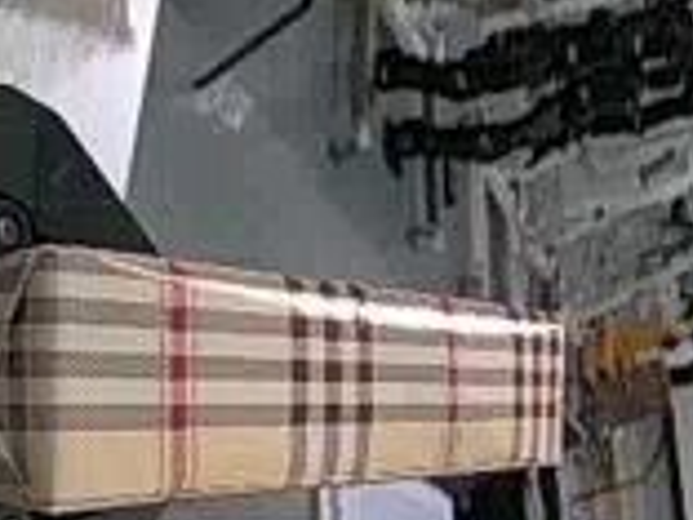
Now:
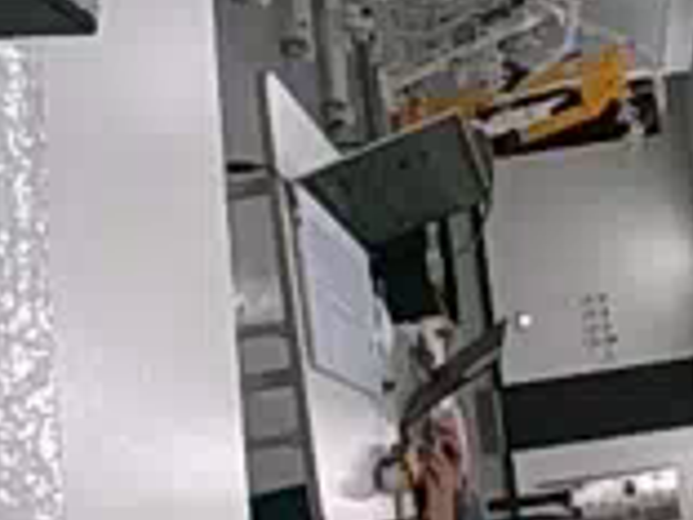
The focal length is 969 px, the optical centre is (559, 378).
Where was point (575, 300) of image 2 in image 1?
out of view
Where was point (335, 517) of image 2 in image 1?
out of view
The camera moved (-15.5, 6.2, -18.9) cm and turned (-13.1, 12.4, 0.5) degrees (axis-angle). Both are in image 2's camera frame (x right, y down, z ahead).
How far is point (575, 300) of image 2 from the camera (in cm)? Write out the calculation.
In image 1: out of view, so can't triangulate
Estimated depth: about 806.6 cm
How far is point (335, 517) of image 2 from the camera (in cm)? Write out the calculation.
In image 1: out of view, so can't triangulate
Estimated depth: about 120.2 cm
